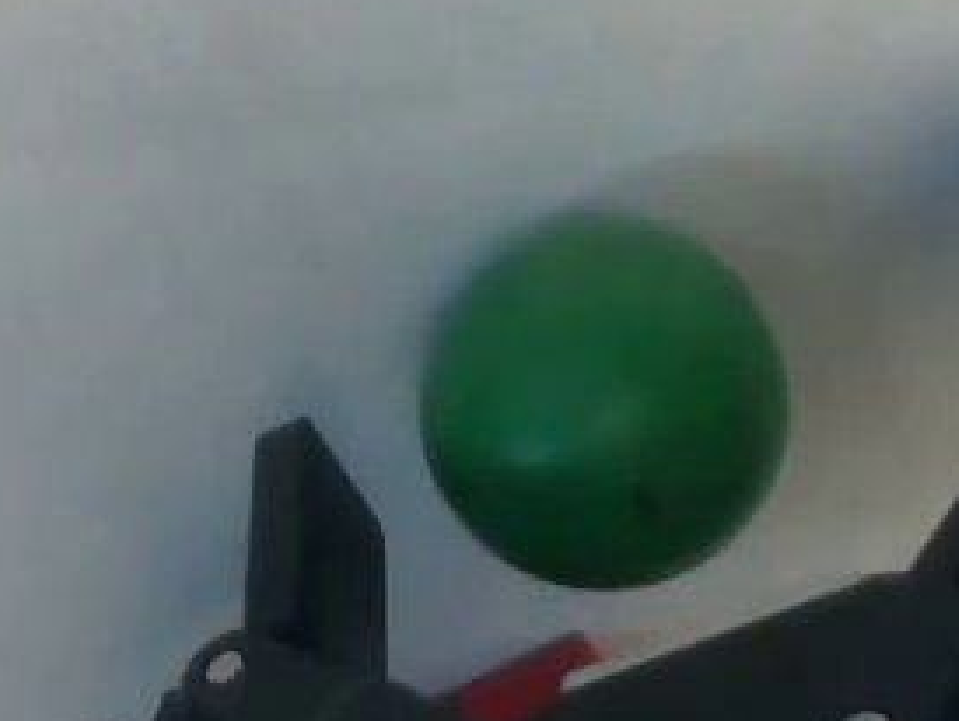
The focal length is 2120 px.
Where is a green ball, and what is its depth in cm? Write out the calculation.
Location: (607, 393)
Endpoints: (476, 275), (734, 533)
Span in pixels = √((734 - 476)² + (533 - 275)²) = 365 px
True span ≈ 4.2 cm
Depth = focal length · true span / span in pixels = 2120 · 4.2 / 365 = 24.4 cm
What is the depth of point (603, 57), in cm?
24.7
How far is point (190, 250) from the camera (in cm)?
26.6
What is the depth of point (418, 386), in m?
0.278
